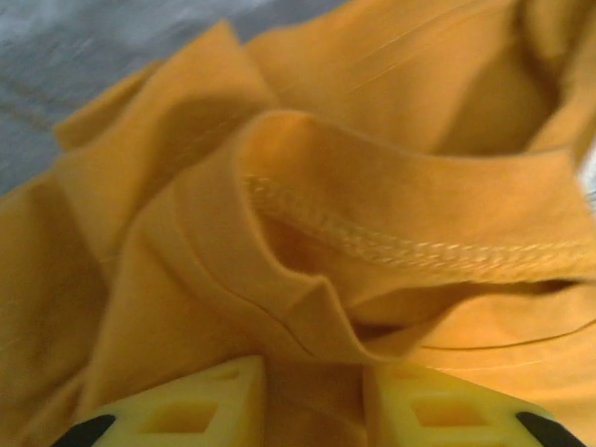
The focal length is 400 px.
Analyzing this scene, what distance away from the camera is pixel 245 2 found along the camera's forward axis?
0.366 feet

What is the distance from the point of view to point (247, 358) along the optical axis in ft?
0.28

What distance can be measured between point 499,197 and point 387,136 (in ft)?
0.13

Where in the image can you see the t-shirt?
[312,238]

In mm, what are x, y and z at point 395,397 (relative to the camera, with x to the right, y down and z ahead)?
(17, 30, 68)

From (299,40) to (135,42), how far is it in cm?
4.2

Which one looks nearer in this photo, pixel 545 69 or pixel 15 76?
pixel 15 76

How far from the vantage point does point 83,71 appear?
9.6 cm

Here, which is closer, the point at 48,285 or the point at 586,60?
the point at 48,285

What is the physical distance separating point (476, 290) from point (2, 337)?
4.07 inches

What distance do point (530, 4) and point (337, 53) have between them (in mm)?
66

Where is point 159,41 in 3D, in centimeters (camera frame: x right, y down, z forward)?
(-3.6, -4.7, 10.3)

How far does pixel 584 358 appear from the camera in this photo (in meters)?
0.10

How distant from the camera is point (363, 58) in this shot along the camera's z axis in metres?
0.10

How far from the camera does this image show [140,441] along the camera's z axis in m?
0.06

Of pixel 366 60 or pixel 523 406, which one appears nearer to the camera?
pixel 523 406

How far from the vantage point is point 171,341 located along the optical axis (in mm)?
77

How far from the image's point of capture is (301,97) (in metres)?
0.10
